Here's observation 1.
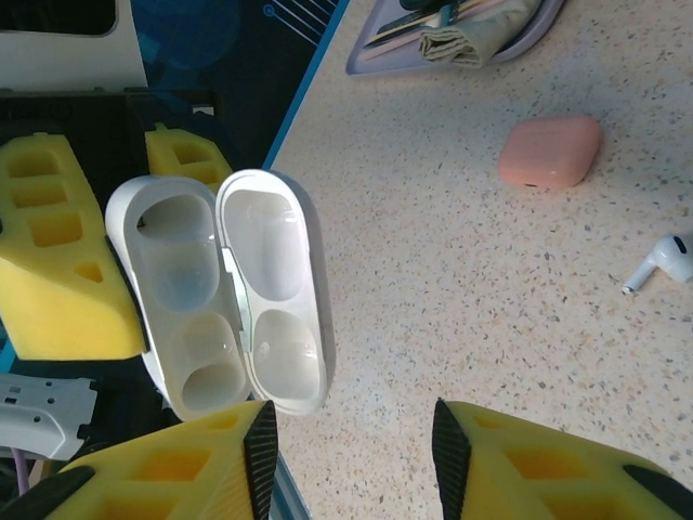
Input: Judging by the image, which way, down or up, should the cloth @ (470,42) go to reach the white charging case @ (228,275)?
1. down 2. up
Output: 1
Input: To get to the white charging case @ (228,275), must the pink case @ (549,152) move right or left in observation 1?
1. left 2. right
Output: 1
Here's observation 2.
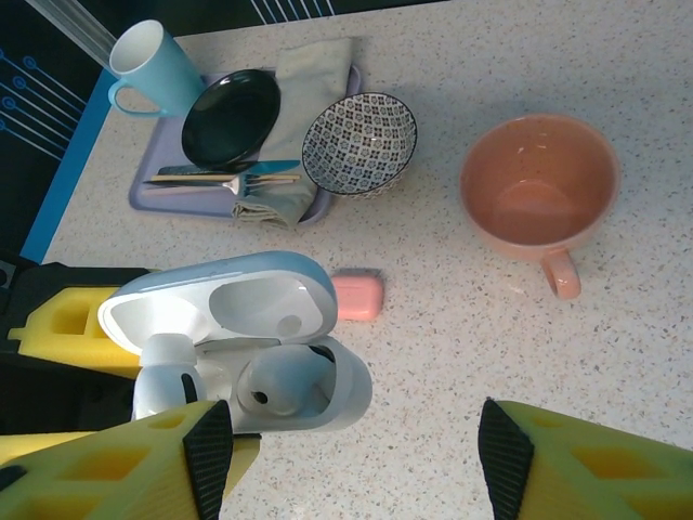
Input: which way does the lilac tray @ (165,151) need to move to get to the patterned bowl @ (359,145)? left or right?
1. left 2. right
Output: 2
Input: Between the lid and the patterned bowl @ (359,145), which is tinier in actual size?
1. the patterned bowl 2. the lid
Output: 2
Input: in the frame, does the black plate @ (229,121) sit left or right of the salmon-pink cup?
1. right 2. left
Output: 2
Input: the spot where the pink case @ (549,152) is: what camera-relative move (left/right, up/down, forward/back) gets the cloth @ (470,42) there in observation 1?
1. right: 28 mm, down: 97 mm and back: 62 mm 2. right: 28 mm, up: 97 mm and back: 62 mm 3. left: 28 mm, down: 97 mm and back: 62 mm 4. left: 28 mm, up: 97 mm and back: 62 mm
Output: 1
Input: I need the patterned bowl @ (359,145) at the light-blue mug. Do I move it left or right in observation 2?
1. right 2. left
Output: 2
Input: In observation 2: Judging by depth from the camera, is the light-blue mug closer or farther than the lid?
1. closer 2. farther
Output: 2
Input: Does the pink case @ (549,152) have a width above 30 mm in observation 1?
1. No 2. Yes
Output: 2
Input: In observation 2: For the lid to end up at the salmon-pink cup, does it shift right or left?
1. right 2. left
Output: 1
